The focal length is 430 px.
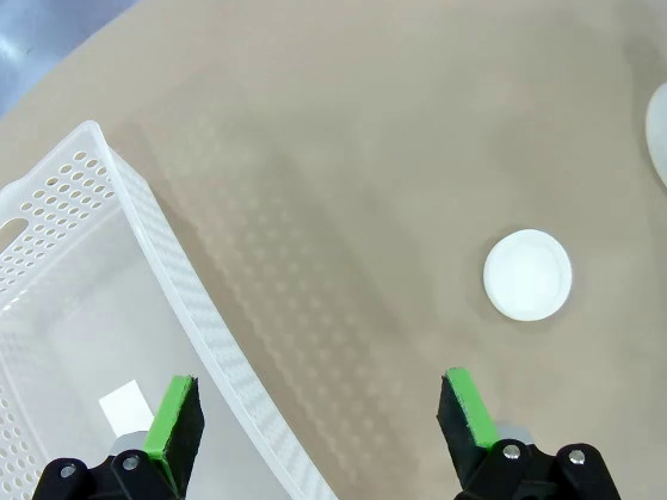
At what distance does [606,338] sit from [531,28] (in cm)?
22.8

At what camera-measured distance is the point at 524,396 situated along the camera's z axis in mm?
234

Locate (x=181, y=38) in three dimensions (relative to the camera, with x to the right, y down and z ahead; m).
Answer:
(-0.114, -0.162, 0.288)

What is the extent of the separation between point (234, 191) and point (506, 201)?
170 millimetres

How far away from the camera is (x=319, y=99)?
0.27 metres

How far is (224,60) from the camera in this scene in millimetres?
282

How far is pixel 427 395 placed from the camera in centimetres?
23.9

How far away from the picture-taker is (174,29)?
0.954ft

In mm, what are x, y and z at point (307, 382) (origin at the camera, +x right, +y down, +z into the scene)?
(-15, 78, 245)

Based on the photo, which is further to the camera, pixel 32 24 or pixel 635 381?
pixel 32 24

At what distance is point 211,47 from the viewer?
0.935 feet

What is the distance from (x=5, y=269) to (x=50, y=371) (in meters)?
0.08

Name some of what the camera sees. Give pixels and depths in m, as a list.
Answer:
- cap (527, 276): 0.239 m

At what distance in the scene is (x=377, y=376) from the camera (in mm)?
243

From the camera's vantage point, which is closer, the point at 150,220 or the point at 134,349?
the point at 150,220

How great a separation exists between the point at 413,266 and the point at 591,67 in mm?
209

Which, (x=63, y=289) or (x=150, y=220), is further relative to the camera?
(x=63, y=289)

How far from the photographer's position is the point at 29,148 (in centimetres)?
28.5
